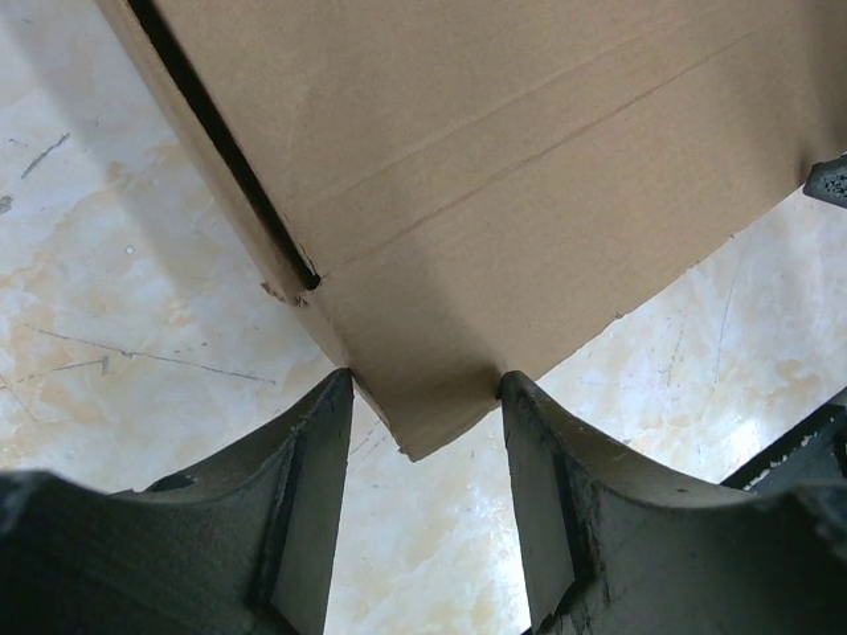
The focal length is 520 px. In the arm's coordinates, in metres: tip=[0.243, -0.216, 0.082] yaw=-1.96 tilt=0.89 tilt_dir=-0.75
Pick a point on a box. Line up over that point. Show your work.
Box: pixel (466, 181)
Spot straight below the gripper: (433, 384)
Offset right in the picture ≈ 0.007 m
Offset up in the picture ≈ 0.057 m
Picture right, in the arm's axes = (cos(yaw), sin(yaw)) = (cos(-1.96), sin(-1.96)) = (-0.379, -0.925)
Picture up, in the arm's axes = (-sin(yaw), cos(yaw)) = (0.925, -0.379)
Move = offset right × picture right + offset up × picture up = 0.007 × (-0.379, -0.925) + 0.057 × (0.925, -0.379) = (0.050, -0.028) m
Goal = tip + move = (0.243, -0.216) + (0.050, -0.028) = (0.293, -0.244) m
Length of the move = √(0.050² + (-0.028)²) = 0.057 m
Lined up before moving (within 0.02 m)? 0.057 ≥ 0.02, so no
